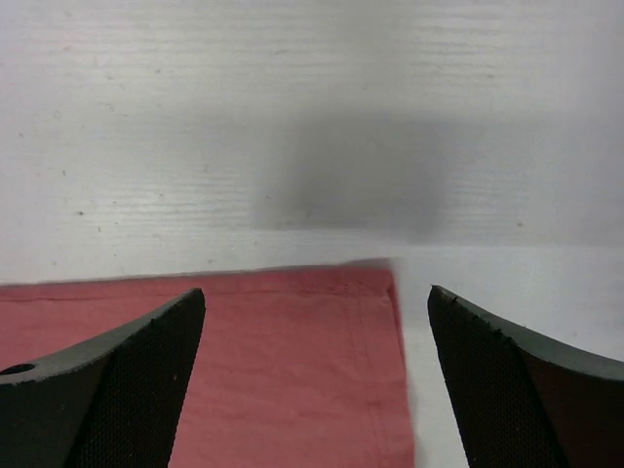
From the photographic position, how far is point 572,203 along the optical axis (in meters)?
0.157

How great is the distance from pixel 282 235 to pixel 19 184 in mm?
126

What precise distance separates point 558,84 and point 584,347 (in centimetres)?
13.2

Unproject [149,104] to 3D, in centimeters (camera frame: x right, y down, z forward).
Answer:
(-6.9, -5.5, 15.5)

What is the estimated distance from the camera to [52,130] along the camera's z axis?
164 mm

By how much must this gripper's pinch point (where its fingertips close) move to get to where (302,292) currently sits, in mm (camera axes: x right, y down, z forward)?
(-7, 8, 40)

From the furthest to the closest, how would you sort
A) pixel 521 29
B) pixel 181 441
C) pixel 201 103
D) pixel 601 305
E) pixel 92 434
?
pixel 181 441 → pixel 601 305 → pixel 201 103 → pixel 521 29 → pixel 92 434

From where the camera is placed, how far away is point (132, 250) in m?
0.190

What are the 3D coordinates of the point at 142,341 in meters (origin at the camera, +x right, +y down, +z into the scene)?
(-0.045, 0.026, 0.097)

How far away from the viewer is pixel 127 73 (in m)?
0.150

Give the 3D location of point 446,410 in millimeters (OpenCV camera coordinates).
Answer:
(73, 99, 220)

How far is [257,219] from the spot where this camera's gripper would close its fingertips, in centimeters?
4.6

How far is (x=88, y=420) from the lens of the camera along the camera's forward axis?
7.4 centimetres

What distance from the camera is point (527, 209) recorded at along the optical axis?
160mm

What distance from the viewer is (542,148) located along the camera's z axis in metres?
0.148

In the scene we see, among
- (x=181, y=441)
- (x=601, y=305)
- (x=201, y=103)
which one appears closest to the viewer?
(x=201, y=103)

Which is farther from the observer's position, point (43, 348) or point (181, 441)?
point (181, 441)

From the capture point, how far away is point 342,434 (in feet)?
0.772

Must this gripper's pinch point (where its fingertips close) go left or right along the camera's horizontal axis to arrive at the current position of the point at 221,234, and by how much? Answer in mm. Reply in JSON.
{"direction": "left", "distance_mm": 45}

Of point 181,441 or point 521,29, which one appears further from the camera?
point 181,441

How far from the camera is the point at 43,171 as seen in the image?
0.569 ft

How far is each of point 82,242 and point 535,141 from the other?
211mm

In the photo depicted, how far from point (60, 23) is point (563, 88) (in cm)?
18.8

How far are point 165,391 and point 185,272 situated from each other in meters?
0.090

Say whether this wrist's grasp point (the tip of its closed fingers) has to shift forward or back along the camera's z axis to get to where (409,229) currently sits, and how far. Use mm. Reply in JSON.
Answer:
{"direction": "forward", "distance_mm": 21}

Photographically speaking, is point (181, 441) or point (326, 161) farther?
point (181, 441)

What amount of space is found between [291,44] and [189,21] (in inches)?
1.50
